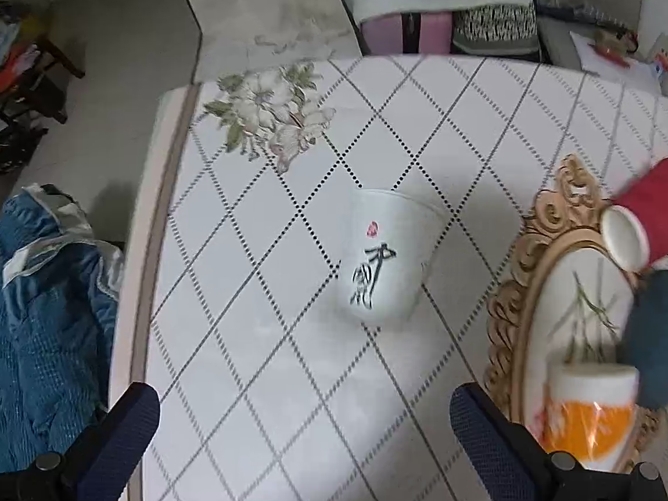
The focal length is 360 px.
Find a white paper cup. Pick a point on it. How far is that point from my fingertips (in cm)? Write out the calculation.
Where the fingertips would meet: at (302, 373), depth ≈ 13.1 cm
White paper cup: at (395, 230), depth ≈ 23.7 cm
Ahead = object depth − fingertip depth = 23.7 − 13.1 = 10.6 cm
Right of the fingertips ≈ 6.3 cm
Down from the fingertips ≈ -6.9 cm
Straight-line distance = √(ahead² + right² + down²) = √(10.6² + 6.3² + (-6.9)²) = 14.1 cm
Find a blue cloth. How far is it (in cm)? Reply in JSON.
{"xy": [43, 338], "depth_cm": 58.6}
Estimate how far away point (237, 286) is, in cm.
31.3
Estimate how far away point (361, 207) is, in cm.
25.4
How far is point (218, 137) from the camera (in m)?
0.35
